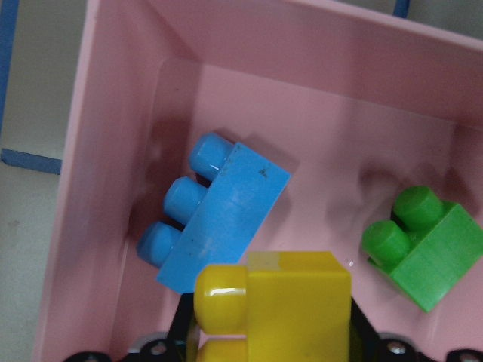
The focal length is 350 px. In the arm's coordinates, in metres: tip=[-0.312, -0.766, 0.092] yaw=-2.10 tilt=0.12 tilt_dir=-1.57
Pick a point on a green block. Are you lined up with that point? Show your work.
Green block: at (426, 253)
Spot straight below the gripper: (270, 307)
Offset right in the image ≈ 0.107 m
Offset up in the image ≈ 0.008 m
Image right, in the arm's axes = (cos(yaw), sin(yaw)) = (cos(-2.10), sin(-2.10)) = (-0.505, -0.863)
Image up, in the arm's axes = (-sin(yaw), cos(yaw)) = (0.863, -0.505)
Move = offset right × image right + offset up × image up = 0.107 × (-0.505, -0.863) + 0.008 × (0.863, -0.505) = (-0.047, -0.096) m
Goal = tip + move = (-0.312, -0.766) + (-0.047, -0.096) = (-0.359, -0.862) m
Length of the move = √((-0.047)² + (-0.096)²) = 0.107 m
Lined up (within 0.02 m)? 0.107 ≥ 0.02, so no
